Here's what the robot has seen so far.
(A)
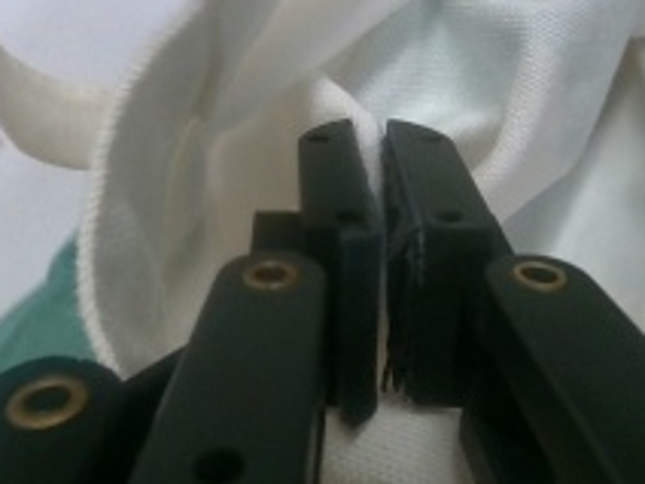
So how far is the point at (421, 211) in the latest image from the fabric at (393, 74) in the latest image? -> Around 5.5 centimetres.
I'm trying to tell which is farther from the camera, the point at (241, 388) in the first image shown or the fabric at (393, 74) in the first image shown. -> The fabric at (393, 74) in the first image shown.
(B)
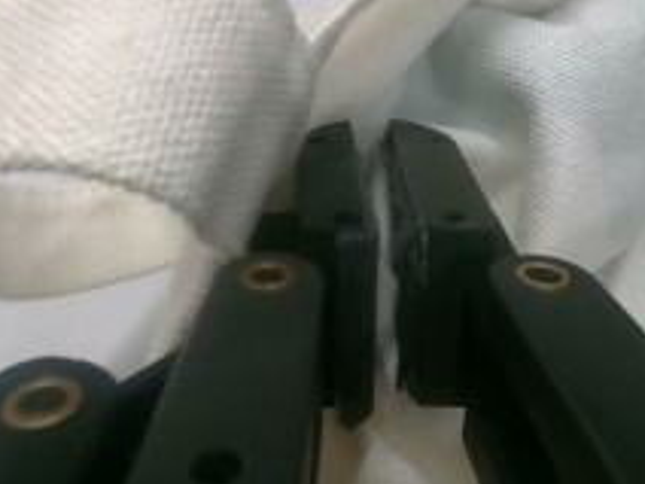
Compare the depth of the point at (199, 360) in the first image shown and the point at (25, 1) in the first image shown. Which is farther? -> The point at (25, 1) in the first image shown.
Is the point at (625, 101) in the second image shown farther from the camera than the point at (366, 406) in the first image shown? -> Yep.
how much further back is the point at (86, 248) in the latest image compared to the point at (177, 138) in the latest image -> Around 4.0 centimetres.
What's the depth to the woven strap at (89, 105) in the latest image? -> Around 7.7 centimetres.
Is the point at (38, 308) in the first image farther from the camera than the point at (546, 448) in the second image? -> Yep.
